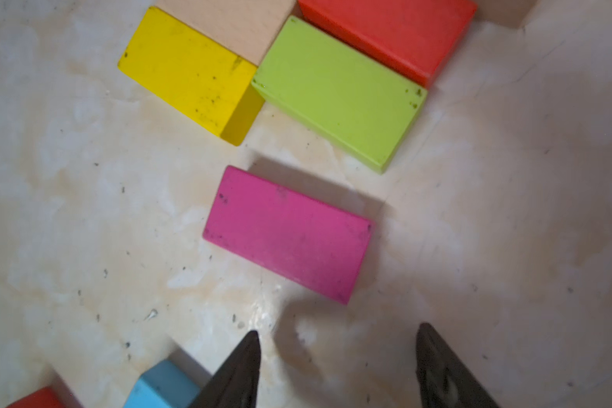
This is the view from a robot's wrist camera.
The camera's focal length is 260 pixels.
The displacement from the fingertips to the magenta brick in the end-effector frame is 2 centimetres to the left, 4 centimetres up and 2 centimetres forward.
